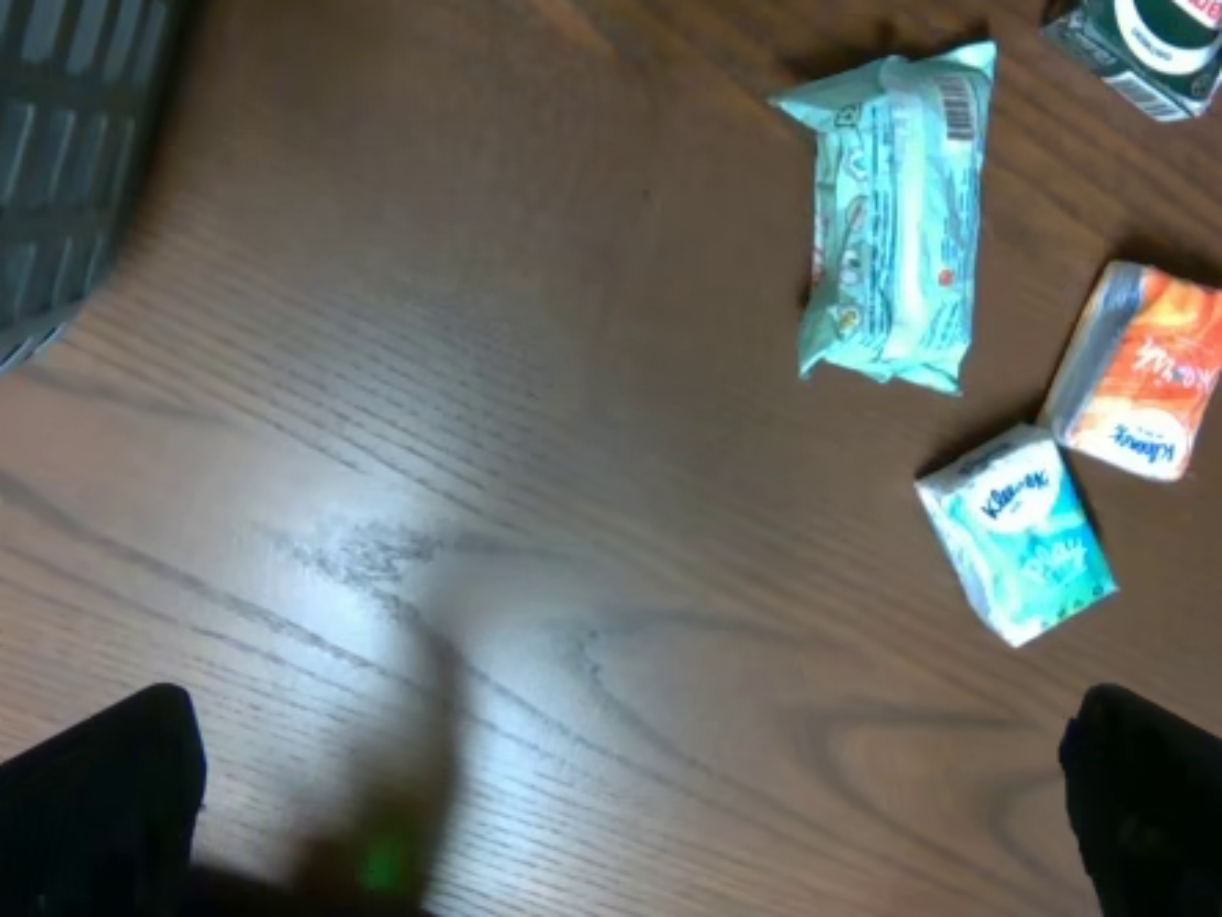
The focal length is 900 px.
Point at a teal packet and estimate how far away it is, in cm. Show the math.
Position in the image: (898, 114)
Endpoints: (858, 370), (887, 58)
Apparent size = √((887 - 858)² + (370 - 58)²) = 313 px
Real size ≈ 10.8 cm
Distance from the camera = focal length × real size / apparent size = 900 × 10.8 / 313 = 31.1 cm
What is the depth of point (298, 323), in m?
0.334
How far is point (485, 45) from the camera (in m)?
0.318
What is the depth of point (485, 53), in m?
0.318
